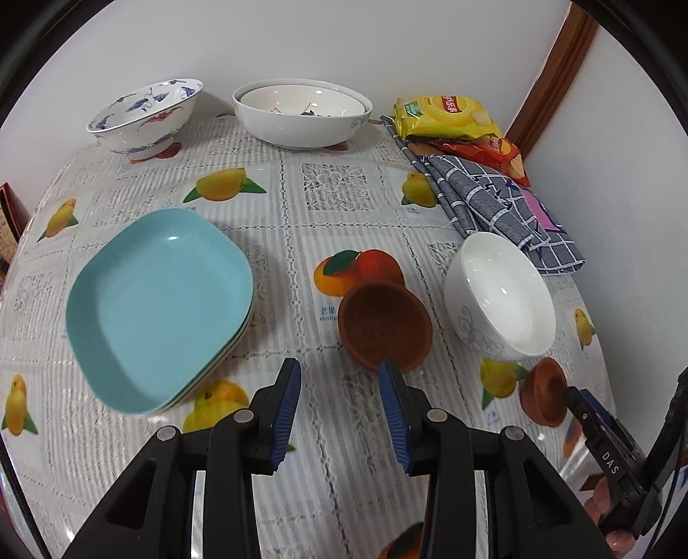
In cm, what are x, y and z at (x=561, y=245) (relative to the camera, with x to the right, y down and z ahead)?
(35.4, -8.6, 30.6)

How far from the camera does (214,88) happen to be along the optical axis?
299 mm

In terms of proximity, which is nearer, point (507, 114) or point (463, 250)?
point (463, 250)

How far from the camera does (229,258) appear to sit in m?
0.170

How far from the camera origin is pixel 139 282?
0.167 m

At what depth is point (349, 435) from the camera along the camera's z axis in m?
0.165

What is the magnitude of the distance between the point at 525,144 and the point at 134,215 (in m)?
0.782

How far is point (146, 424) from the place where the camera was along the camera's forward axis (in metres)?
0.133

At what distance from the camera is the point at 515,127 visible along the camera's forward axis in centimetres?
44.3

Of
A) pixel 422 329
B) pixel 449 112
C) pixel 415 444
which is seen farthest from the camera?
pixel 449 112

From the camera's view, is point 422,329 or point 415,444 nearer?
point 415,444

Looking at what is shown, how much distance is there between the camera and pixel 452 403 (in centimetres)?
19.1

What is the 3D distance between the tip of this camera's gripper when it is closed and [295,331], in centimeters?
7.2

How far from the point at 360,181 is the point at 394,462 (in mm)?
289

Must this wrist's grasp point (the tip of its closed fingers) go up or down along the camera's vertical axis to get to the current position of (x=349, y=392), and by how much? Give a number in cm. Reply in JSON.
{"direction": "down", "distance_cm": 3.1}

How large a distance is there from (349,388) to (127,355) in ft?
0.542

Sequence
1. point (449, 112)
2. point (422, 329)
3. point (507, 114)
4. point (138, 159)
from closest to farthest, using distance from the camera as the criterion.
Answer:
point (422, 329), point (138, 159), point (449, 112), point (507, 114)

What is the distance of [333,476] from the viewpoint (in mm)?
148

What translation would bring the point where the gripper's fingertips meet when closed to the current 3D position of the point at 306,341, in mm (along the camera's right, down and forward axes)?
(-24, -4, 61)

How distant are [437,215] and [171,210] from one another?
290 millimetres

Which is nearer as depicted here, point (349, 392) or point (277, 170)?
point (349, 392)

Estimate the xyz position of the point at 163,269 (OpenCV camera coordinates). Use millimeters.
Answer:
(-140, -24, 176)

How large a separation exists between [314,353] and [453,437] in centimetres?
13.4

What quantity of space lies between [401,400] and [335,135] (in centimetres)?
30.4

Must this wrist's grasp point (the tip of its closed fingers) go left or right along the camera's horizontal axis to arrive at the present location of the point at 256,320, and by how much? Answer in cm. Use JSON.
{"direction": "left", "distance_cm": 6.2}

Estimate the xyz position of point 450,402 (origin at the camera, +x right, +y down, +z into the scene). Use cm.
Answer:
(9.0, 8.4, 19.1)

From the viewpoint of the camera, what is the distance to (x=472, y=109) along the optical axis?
31.8 centimetres
